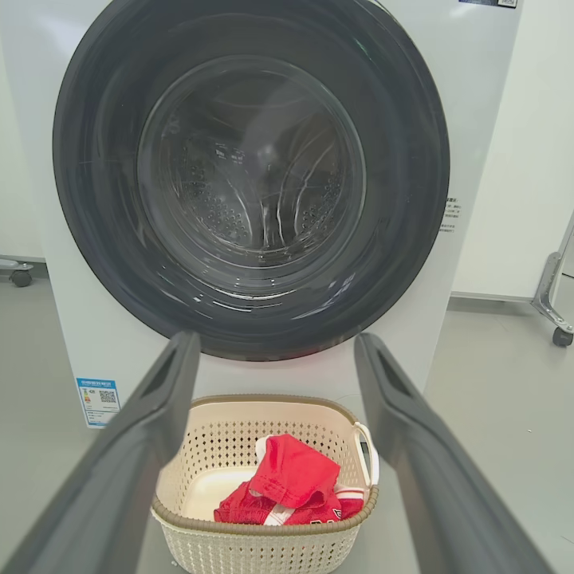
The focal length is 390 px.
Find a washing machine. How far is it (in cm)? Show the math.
Location: (256, 132)
Edge pixels: (37, 213), (469, 213)
Size in the image = 469 - 37 = 432 px
True size ≈ 55.9 cm
Distance = focal length × true size / size in the image = 390 × 55.9 / 432 = 50.5 cm
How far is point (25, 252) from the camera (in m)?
1.145
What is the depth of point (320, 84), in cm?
43.9
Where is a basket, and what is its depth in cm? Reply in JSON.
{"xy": [238, 548], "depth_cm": 44.0}
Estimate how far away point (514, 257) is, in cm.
110.2
